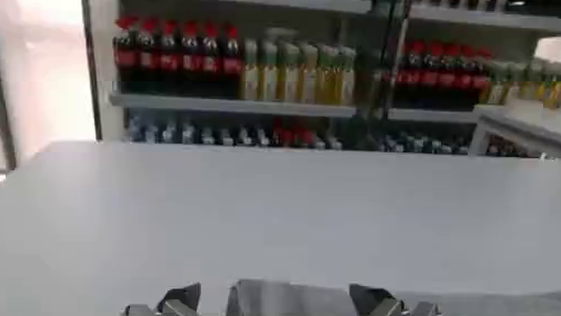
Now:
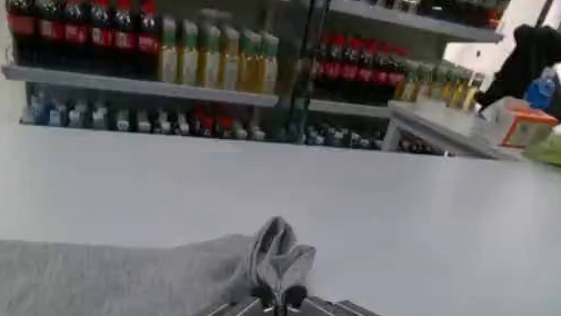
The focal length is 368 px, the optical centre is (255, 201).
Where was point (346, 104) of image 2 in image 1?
[427, 111]
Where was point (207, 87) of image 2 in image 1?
[286, 102]
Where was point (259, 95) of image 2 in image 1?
[336, 107]
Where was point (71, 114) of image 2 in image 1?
[164, 133]
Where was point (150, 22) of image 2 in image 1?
[234, 46]
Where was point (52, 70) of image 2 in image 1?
[150, 95]
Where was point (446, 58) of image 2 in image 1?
[538, 55]
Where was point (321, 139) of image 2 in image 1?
[401, 147]
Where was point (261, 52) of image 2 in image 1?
[338, 66]
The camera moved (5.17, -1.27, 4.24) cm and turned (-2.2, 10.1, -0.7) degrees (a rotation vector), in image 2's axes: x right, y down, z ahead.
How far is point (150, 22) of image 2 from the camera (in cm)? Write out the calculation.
In image 1: (234, 46)
Lens distortion: small
With the camera's turn undone = (234, 46) rotated by (2.2, -10.1, 0.7) degrees = (169, 24)
Disparity in x = 169 - 150 = 19 px
Pixels from centre = 169 - 255 = -86 px
Depth = (focal length × move right - pixels from centre × move ahead) / disparity = (368 × 5.17 - (-86) × 4.24) / 19 = (1902.56 - (-364.64)) / 19 = 2267.2 / 19 = 119.3 cm
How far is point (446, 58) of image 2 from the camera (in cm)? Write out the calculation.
In image 1: (538, 55)
Lens distortion: small
With the camera's turn undone = (538, 55) rotated by (2.2, -10.1, 0.7) degrees = (451, 58)
Disparity in x = 451 - 446 = 5 px, too small to triangulate
Estimated depth ≈ 188.4 cm
